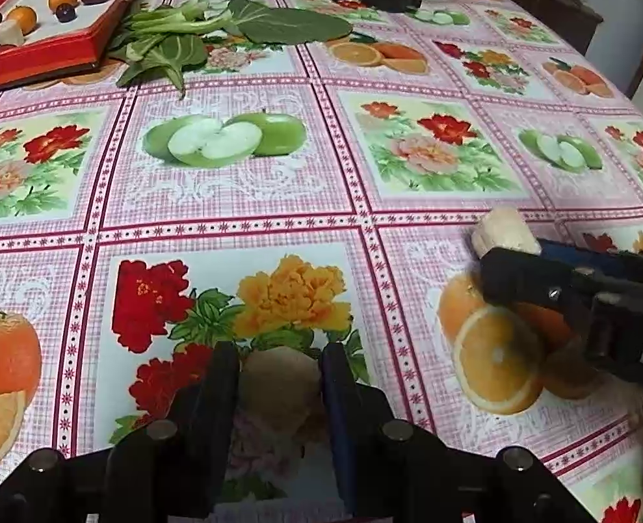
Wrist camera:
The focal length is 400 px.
dist the fruit-print tablecloth @ x=220, y=207 to the pale beige fruit chunk @ x=281, y=386 (inches):
3.3
further back: the red tray @ x=25, y=61 or the fruit-print tablecloth @ x=220, y=207:
red tray
depth of the pale beige fruit chunk @ x=281, y=386 (inches):
4.9
pixel x=183, y=164 z-depth (inches):
7.1
3D dist the red tray @ x=25, y=61 to pixel x=183, y=164 (inches):
6.7
distance from camera to pixel x=222, y=388 (inches):
3.7
3D dist pixel x=222, y=388 to pixel x=270, y=56 (inches):
9.7
pixel x=217, y=349 observed depth (inches):
4.3
